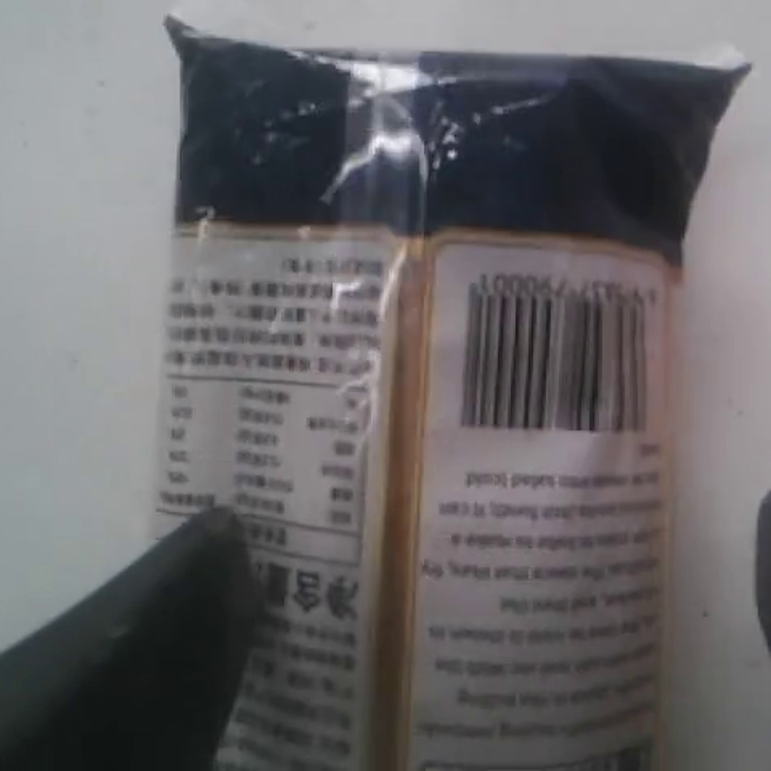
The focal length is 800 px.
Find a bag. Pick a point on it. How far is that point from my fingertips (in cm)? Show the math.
Where the fingertips would meet: pixel (508, 596), depth ≈ 12.0 cm
Bag: pixel (428, 248), depth ≈ 11.6 cm
Ahead = object depth - fingertip depth = 11.6 - 12.0 = -0.4 cm
Right of the fingertips ≈ -1.2 cm
Down from the fingertips ≈ -5.2 cm
Distance = √(ahead² + right² + down²) = √((-0.4)² + (-1.2)² + (-5.2)²) = 5.4 cm
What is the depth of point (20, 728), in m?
0.07
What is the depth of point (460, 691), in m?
0.12
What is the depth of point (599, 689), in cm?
12.3
